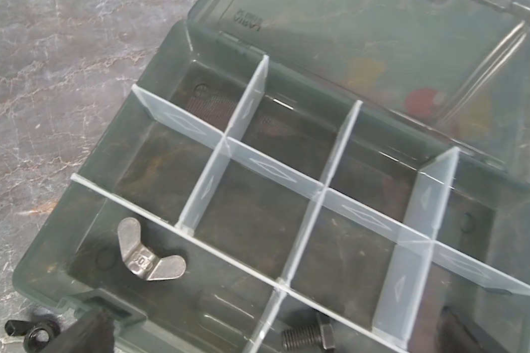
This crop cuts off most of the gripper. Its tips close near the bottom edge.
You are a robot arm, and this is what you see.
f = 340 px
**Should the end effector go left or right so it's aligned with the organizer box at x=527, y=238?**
right

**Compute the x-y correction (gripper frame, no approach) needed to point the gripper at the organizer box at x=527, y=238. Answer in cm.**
right by 17.8 cm and down by 7.6 cm

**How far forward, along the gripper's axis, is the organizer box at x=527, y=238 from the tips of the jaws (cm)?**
12.5 cm

